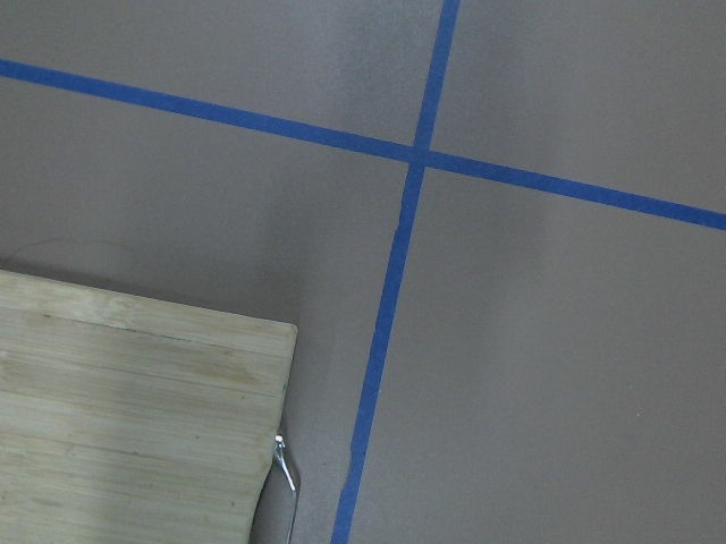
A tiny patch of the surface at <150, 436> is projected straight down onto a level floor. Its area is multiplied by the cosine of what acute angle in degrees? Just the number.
0
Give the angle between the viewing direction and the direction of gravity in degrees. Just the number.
3
